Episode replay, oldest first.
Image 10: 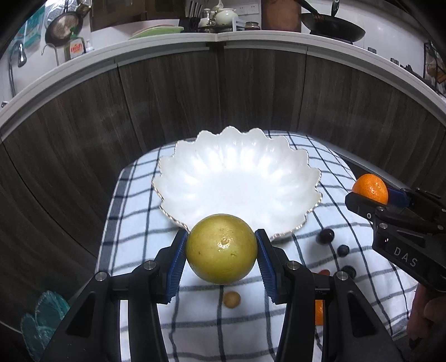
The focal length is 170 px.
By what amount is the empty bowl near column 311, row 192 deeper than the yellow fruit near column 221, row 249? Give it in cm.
16.0cm
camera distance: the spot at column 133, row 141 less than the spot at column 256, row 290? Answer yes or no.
no
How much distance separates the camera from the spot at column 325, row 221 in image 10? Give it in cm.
26.1cm
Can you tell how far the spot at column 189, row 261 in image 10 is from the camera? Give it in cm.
9.5cm
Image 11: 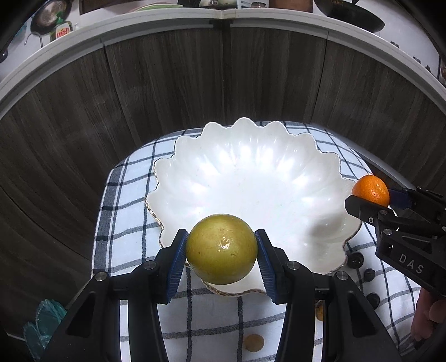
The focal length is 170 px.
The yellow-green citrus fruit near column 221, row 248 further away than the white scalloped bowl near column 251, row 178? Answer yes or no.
no
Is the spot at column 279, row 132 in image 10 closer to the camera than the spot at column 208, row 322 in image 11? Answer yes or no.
no
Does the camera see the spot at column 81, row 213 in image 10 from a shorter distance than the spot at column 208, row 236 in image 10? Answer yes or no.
no
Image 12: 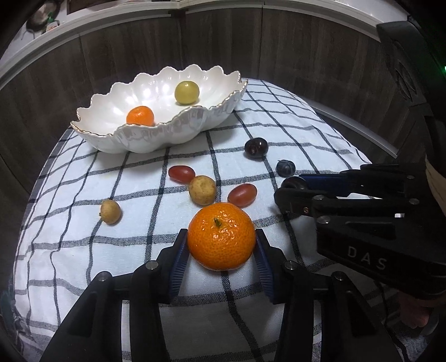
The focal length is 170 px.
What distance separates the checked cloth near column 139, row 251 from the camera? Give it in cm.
12.7cm
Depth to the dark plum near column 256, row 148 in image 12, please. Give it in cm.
18.6cm
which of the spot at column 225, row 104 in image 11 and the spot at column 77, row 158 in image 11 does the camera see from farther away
the spot at column 225, row 104 in image 11
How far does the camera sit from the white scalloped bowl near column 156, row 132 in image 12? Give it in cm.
15.2cm
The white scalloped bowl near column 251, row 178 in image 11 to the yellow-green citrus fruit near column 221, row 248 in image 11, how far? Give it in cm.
20.9cm
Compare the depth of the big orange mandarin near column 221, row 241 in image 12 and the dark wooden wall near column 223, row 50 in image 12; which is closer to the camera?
the big orange mandarin
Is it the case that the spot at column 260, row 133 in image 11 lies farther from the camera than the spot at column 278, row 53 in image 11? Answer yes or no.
no
